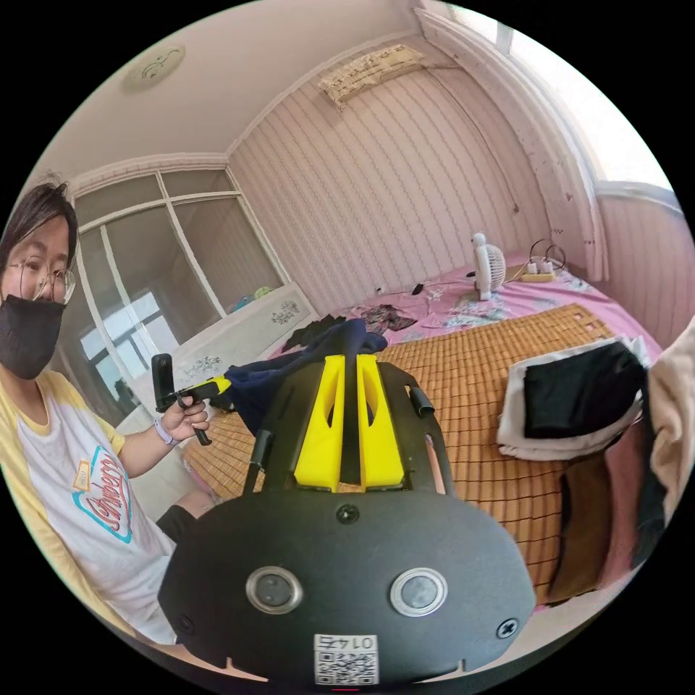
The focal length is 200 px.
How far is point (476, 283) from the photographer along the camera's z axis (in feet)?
3.573

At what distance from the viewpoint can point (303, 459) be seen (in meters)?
0.063

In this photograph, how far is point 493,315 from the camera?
0.782 m

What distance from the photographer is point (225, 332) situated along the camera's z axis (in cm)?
157.1

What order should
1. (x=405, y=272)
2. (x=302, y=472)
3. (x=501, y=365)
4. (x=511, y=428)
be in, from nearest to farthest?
(x=302, y=472), (x=511, y=428), (x=501, y=365), (x=405, y=272)

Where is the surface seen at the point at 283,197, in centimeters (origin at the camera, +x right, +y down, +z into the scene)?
(-72.6, -181.7, 189.7)

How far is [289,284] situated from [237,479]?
2176mm

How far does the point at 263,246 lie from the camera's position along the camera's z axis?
226.9cm

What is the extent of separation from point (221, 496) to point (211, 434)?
0.640 m

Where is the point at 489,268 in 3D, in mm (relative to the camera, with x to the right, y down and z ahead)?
(738, -443, 850)

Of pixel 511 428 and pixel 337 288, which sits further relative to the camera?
pixel 337 288

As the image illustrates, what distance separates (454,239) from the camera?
1.580 m

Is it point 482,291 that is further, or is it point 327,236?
point 327,236

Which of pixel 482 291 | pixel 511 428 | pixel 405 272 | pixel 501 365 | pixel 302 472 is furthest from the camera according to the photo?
pixel 405 272

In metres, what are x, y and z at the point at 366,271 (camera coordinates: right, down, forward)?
(0.221, -0.877, 2.074)

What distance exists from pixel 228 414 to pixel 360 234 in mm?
1997

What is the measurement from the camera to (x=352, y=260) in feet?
6.769

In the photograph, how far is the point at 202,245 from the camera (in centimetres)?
166.7

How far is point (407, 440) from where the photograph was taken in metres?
0.067

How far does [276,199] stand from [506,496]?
2.912m

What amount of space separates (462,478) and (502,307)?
0.844m

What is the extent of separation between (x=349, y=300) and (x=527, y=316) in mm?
1898

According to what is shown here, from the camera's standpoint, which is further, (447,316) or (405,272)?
(405,272)
